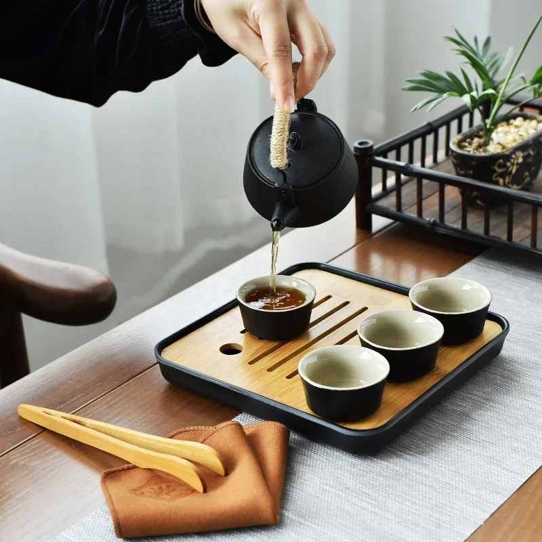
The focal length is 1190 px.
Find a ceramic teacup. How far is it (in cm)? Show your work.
Location: (343, 381)
Endpoints: (301, 378), (384, 384)
Span in the image = √((384 - 301)² + (384 - 378)²) = 83 px
Real span ≈ 6.4 cm
Distance = focal length × real span / span in the image = 1190 × 6.4 / 83 = 91.8 cm
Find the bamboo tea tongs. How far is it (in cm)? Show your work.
Location: (131, 445)
Endpoints: (17, 408), (224, 473)
Span in the image = √((224 - 17)² + (473 - 408)²) = 217 px
Real span ≈ 16.3 cm
Distance = focal length × real span / span in the image = 1190 × 16.3 / 217 = 89.4 cm
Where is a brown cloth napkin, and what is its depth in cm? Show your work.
Location: (222, 494)
Endpoints: (111, 515), (286, 459)
Span in the image = √((286 - 111)² + (515 - 459)²) = 184 px
Real span ≈ 13.1 cm
Distance = focal length × real span / span in the image = 1190 × 13.1 / 184 = 84.7 cm
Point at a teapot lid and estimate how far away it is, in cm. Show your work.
Location: (302, 149)
Endpoints: (251, 165), (341, 134)
Span in the image = √((341 - 251)² + (165 - 134)²) = 95 px
Real span ≈ 7.8 cm
Distance = focal length × real span / span in the image = 1190 × 7.8 / 95 = 97.7 cm
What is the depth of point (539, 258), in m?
1.122
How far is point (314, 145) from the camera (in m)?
0.970
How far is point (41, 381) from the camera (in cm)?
101.8
